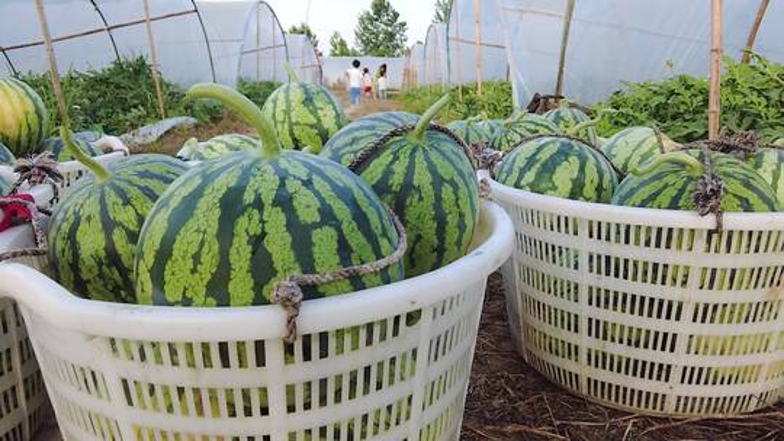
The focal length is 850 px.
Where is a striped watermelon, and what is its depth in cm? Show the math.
Location: (260, 224)
Edge pixels: (141, 238), (385, 209)
Size in pixels = sqrt((385 - 141)**2 + (238 - 209)**2) = 246 px
Physical size ~ 23.5 cm
Distance = focal length * physical size / size in pixels = 850 * 23.5 / 246 = 81.2 cm
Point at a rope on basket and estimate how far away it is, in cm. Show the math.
Location: (299, 280)
Edge pixels: (283, 308), (405, 235)
Size in pixels = sqrt((405 - 283)**2 + (308 - 235)**2) = 142 px
Physical size ~ 11.9 cm
Distance = focal length * physical size / size in pixels = 850 * 11.9 / 142 = 71.2 cm
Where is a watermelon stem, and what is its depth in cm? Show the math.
Location: (241, 110)
Edge pixels: (199, 83), (279, 144)
Size in pixels = sqrt((279 - 199)**2 + (144 - 83)**2) = 101 px
Physical size ~ 9.9 cm
Distance = focal length * physical size / size in pixels = 850 * 9.9 / 101 = 83.3 cm
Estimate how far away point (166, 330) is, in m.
0.712
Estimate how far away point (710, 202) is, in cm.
111.7
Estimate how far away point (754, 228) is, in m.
1.116
